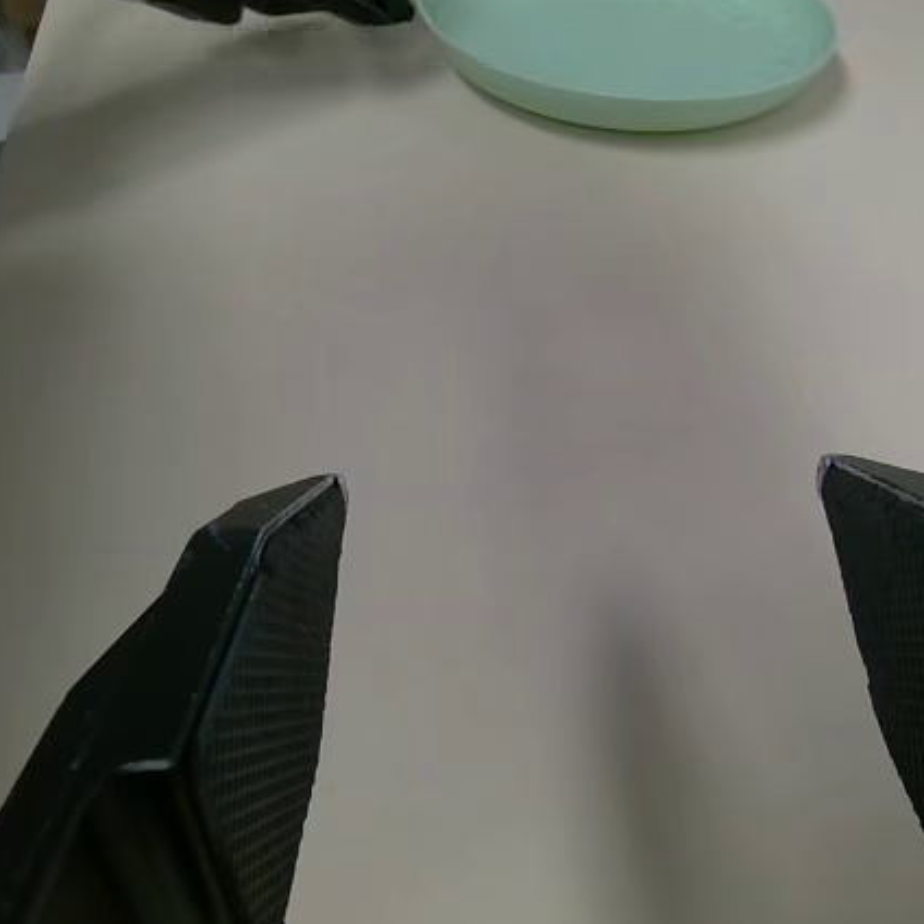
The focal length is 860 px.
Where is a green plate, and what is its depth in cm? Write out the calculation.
Pixel: (698, 29)
Endpoints: (434, 31), (833, 31)
Span in pixels = 833 - 434 = 399 px
True span ≈ 18.7 cm
Depth = focal length * true span / span in pixels = 860 * 18.7 / 399 = 40.3 cm
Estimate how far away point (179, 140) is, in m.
0.348
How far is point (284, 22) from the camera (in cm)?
42.3
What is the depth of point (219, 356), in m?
0.266
